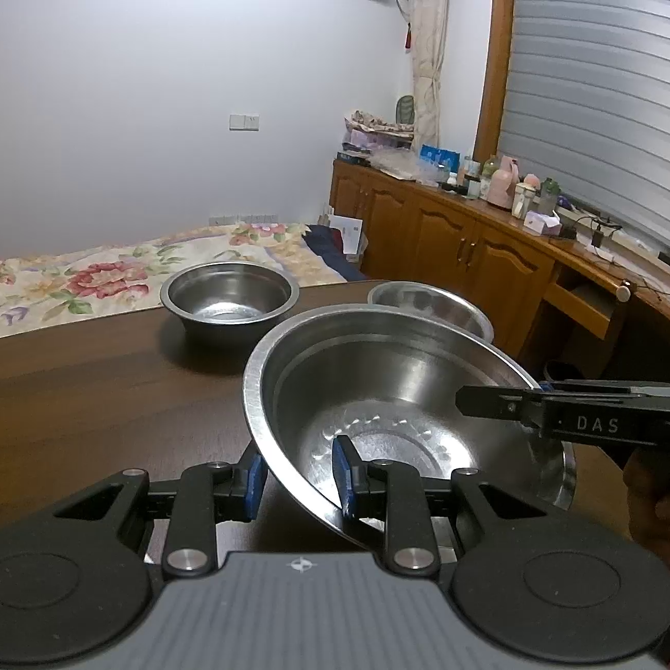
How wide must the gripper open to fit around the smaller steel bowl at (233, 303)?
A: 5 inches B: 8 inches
A
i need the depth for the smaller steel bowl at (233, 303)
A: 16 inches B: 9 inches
A
